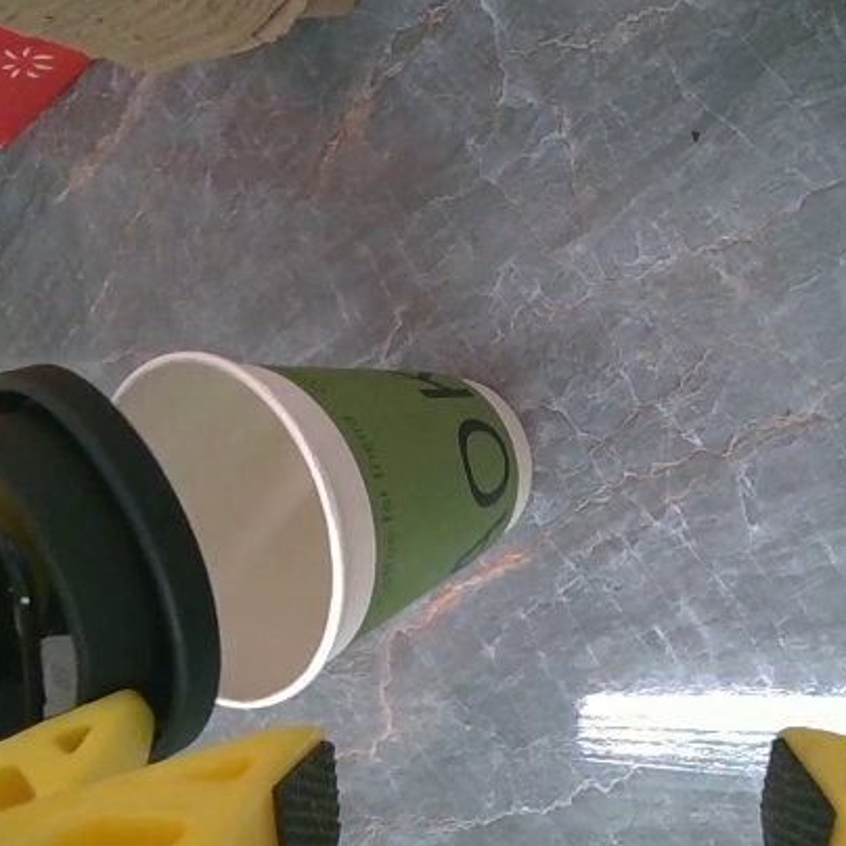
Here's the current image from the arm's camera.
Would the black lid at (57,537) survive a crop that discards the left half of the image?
no
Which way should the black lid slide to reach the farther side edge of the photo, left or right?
right
